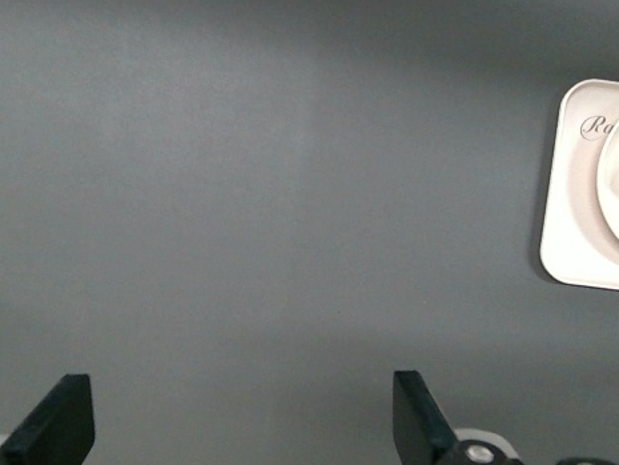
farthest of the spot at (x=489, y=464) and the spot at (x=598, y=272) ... The spot at (x=598, y=272)
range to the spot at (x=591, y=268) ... 0.578 m
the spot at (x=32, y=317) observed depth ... 0.541 m
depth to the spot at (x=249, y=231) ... 0.551 m
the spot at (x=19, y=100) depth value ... 0.524 m
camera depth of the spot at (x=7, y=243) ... 0.534 m
